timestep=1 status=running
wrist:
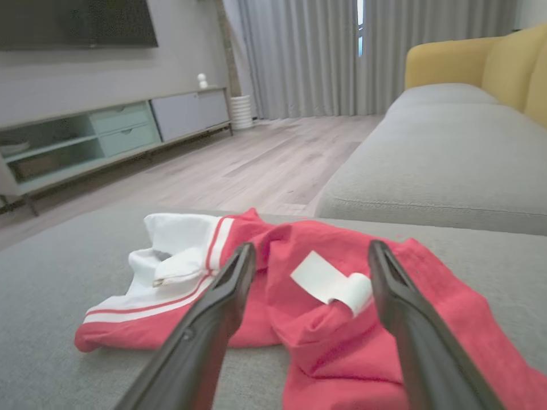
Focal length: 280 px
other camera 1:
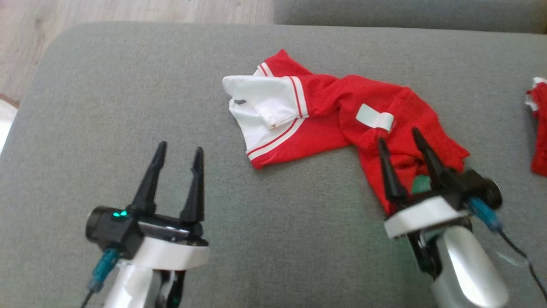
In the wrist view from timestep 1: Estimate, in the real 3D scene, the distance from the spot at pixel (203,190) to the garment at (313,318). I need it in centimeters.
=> 160.0
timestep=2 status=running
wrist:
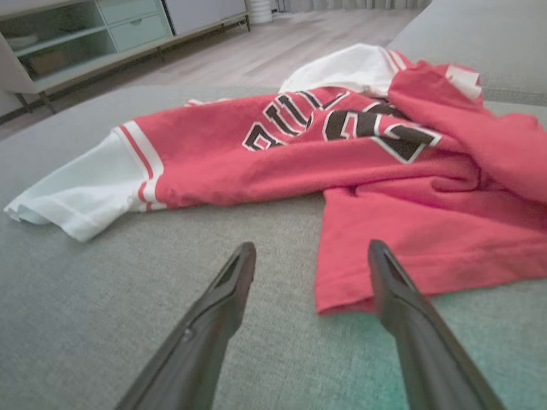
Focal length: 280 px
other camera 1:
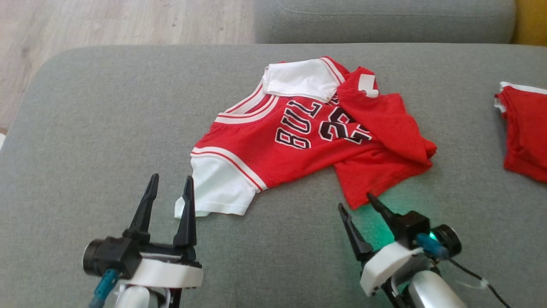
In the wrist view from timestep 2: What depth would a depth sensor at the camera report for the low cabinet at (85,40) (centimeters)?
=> 186.3
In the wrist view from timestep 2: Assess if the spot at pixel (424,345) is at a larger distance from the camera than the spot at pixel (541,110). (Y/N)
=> N
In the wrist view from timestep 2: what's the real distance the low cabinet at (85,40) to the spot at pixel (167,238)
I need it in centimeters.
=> 222.7
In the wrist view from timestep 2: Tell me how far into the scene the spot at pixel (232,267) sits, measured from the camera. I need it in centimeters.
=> 9.9
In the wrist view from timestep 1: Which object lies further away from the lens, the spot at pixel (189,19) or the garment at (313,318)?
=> spot at pixel (189,19)
